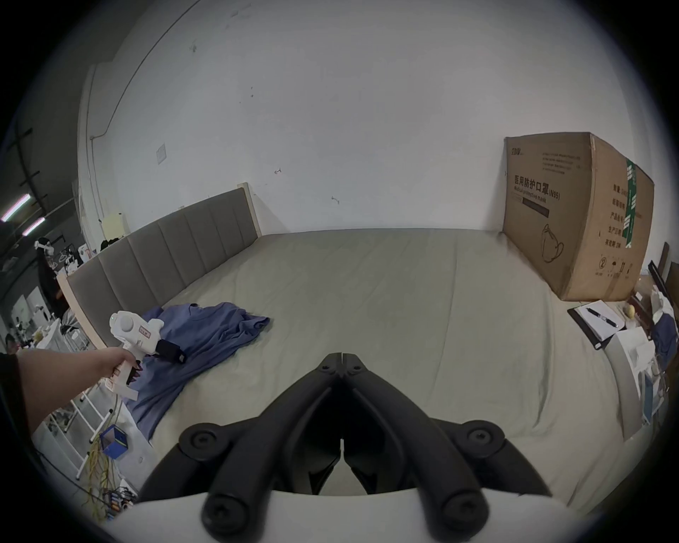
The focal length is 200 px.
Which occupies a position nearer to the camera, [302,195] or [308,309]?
[308,309]

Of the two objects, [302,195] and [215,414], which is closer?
[215,414]

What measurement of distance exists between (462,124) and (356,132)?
0.526 meters

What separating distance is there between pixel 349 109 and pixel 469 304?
1.002 meters

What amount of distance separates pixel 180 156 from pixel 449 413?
7.361 ft

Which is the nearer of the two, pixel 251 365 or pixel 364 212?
pixel 251 365

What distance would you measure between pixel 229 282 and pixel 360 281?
532 mm

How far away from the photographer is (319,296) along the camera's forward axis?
57.7 cm

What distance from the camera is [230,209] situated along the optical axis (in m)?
1.046

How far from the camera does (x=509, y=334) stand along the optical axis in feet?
1.079

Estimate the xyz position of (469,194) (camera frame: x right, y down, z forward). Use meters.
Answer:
(0.649, -0.387, 0.823)

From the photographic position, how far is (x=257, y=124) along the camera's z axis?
948 millimetres

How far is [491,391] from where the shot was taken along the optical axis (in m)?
0.242

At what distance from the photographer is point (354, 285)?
60.4cm

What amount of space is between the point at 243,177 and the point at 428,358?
1406 millimetres

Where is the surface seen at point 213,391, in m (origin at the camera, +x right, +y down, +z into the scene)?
(-0.267, 0.253, 0.324)

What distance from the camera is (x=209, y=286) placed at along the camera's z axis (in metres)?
0.752

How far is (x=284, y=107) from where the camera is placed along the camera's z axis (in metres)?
0.857

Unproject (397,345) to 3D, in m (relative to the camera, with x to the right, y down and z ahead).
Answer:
(0.120, 0.150, 0.383)

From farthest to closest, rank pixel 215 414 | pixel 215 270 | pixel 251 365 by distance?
pixel 215 270 > pixel 251 365 > pixel 215 414

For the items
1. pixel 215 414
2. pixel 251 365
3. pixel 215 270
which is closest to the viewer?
pixel 215 414

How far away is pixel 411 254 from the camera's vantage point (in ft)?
2.378

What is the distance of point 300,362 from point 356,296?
245mm
